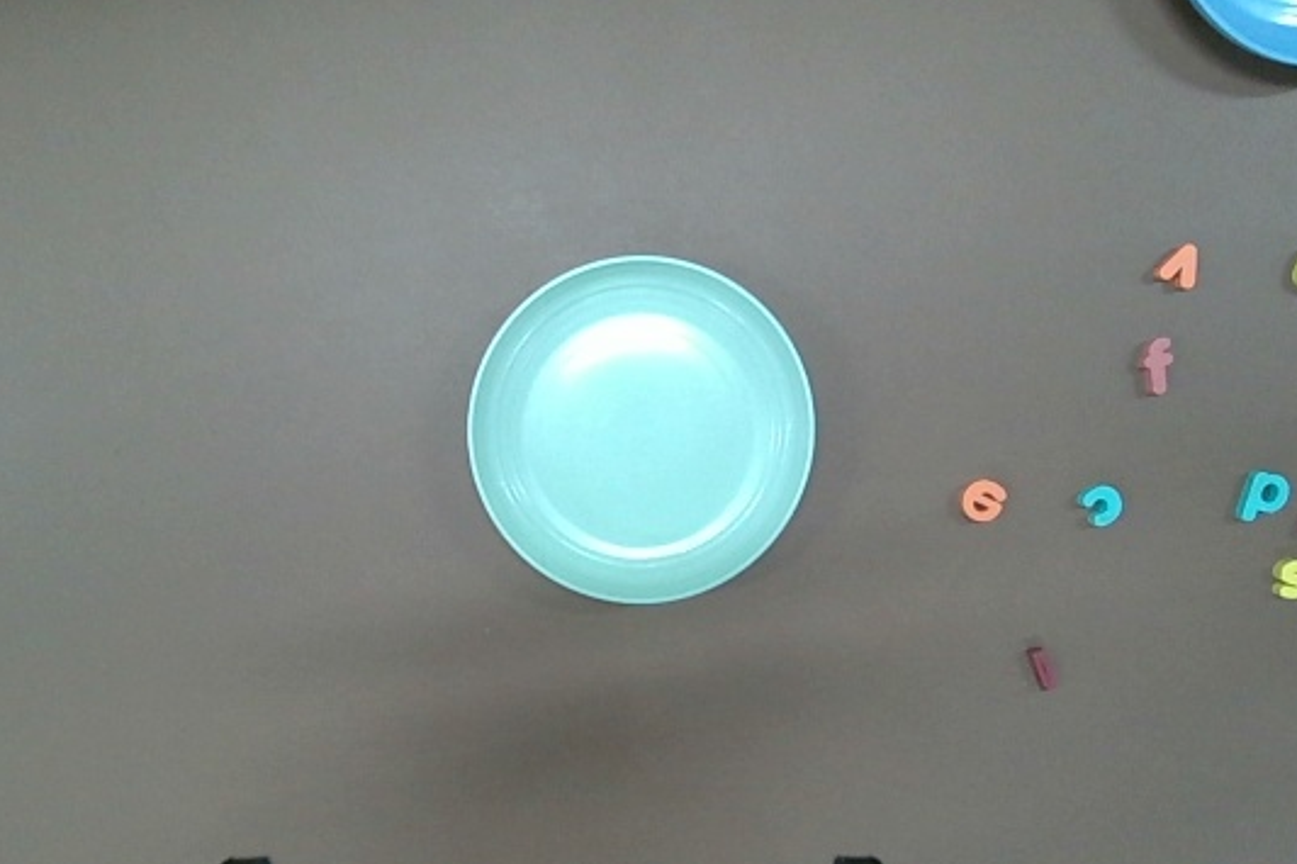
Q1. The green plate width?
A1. About 195 millimetres

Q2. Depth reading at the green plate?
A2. About 554 millimetres

